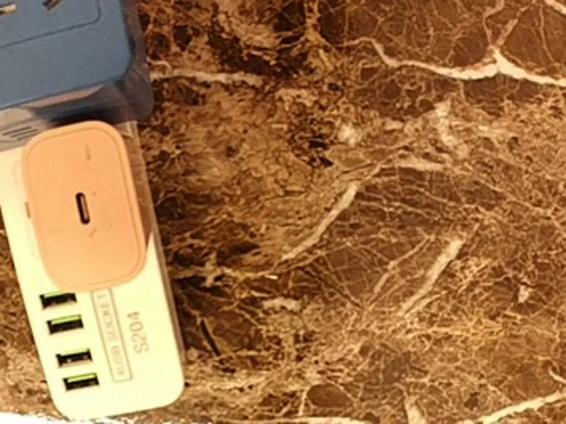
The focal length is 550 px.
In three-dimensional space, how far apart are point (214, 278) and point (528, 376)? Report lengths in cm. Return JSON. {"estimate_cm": 16.2}
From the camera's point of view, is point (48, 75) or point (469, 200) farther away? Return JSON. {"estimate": "point (469, 200)"}
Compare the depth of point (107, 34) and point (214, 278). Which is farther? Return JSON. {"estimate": "point (214, 278)"}
